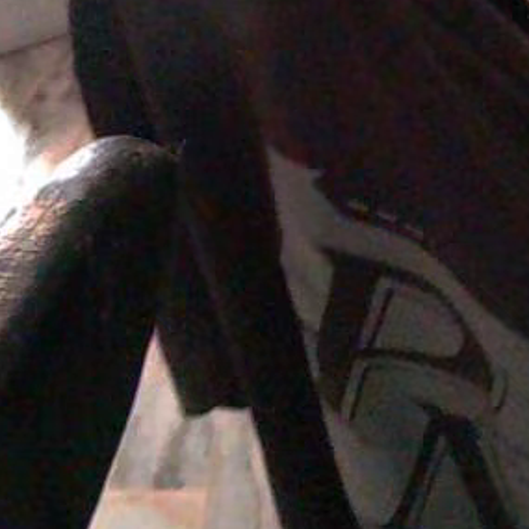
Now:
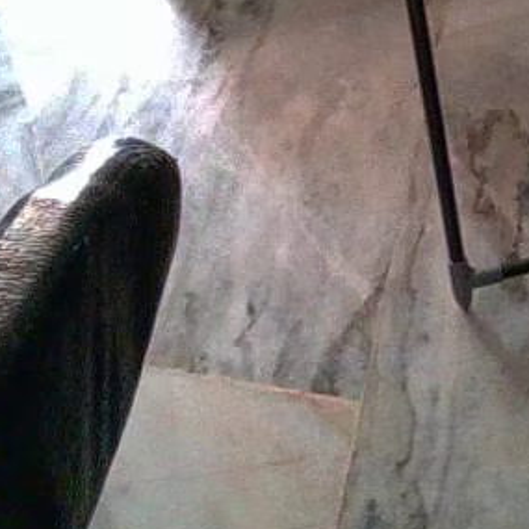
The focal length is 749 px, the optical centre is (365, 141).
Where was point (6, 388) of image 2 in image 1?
on the gripper
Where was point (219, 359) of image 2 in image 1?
hidden
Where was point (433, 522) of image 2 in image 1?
out of view
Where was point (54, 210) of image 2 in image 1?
on the gripper
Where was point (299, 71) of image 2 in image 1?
hidden
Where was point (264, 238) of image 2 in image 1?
hidden
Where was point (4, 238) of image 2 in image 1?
on the gripper
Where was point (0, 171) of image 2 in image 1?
out of view
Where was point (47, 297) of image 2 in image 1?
on the gripper
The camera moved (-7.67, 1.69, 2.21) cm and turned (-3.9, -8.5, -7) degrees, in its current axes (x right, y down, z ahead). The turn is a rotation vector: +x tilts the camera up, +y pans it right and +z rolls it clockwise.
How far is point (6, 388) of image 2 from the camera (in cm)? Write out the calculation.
Same point in image 1: it moves with the camera, so can't triangulate
Estimated depth ~ 5.8 cm
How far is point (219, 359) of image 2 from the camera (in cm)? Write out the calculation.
Same point in image 1: hidden, so can't triangulate
Estimated depth ~ 76.7 cm
